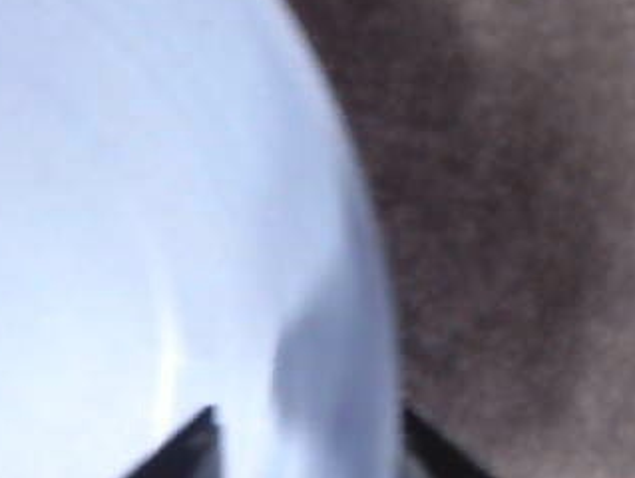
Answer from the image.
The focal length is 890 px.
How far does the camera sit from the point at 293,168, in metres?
roughly 0.129 metres
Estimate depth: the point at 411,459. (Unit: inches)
roughly 4.3 inches
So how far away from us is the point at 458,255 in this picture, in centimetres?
roughly 13.5 centimetres
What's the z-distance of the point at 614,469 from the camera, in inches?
roughly 5.2 inches
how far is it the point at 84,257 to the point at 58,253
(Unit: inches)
roughly 0.2 inches
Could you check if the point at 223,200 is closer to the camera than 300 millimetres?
yes
